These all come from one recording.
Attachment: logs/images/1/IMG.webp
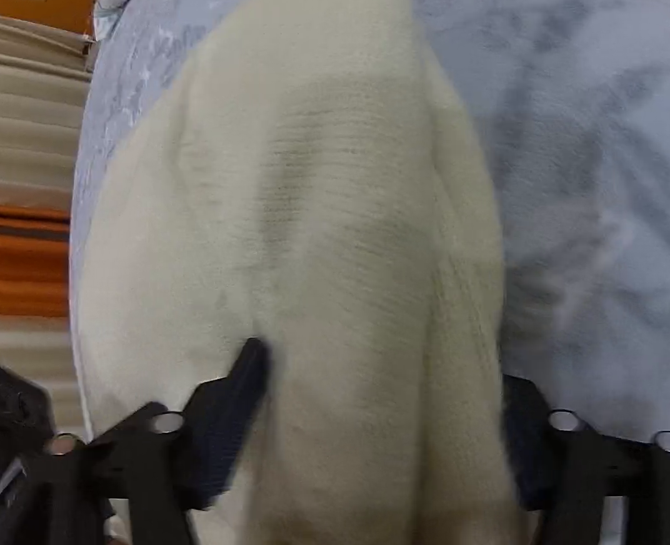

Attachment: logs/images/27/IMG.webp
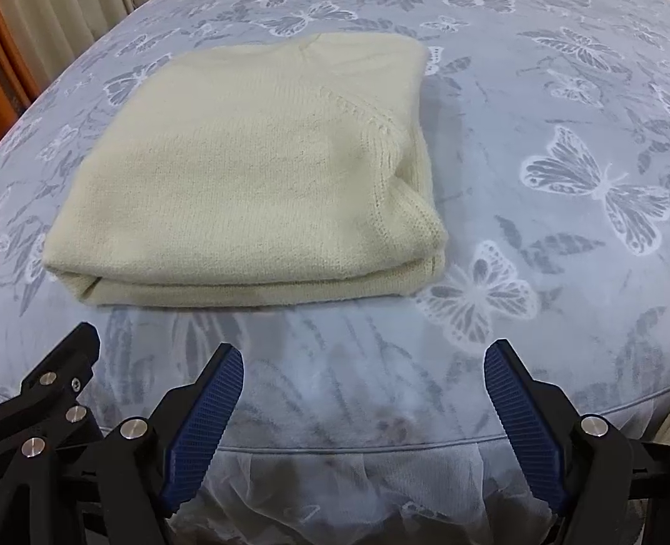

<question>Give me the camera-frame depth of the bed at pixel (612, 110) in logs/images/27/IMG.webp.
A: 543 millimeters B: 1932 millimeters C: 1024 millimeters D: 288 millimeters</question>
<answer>D</answer>
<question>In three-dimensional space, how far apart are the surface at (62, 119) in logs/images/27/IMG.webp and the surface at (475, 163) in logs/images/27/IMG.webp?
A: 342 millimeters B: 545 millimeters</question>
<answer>B</answer>
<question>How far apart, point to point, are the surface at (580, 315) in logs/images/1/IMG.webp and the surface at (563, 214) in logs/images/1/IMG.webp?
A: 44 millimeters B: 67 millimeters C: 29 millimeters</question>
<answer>C</answer>
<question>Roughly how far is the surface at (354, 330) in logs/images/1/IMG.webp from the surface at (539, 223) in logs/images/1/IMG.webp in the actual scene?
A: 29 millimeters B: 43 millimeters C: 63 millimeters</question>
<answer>C</answer>
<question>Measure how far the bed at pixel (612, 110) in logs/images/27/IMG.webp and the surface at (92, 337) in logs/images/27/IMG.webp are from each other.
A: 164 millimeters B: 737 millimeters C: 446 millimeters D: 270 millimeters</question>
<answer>C</answer>
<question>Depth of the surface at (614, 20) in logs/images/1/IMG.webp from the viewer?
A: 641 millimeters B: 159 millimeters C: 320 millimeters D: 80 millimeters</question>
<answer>D</answer>
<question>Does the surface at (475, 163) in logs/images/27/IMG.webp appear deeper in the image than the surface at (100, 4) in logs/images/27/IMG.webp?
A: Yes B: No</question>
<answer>B</answer>
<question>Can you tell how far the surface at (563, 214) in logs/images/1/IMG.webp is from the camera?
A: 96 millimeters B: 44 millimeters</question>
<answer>A</answer>
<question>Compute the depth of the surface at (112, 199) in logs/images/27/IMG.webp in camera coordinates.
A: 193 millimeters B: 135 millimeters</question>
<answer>A</answer>
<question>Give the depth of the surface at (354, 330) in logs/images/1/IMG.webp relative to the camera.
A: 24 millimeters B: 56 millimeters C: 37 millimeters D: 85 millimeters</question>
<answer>D</answer>
